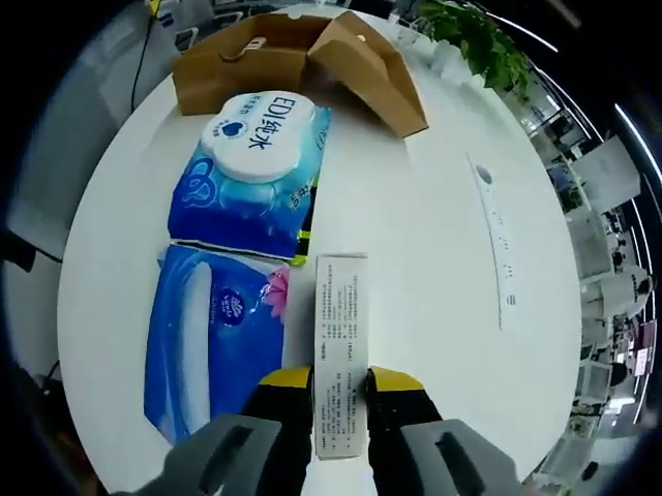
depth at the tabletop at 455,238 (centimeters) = 23.1
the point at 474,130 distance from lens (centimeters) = 34.5
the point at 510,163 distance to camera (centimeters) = 36.7
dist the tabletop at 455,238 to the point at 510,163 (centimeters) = 37.3
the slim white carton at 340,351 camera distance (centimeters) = 10.3
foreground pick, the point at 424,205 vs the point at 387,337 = point at 387,337
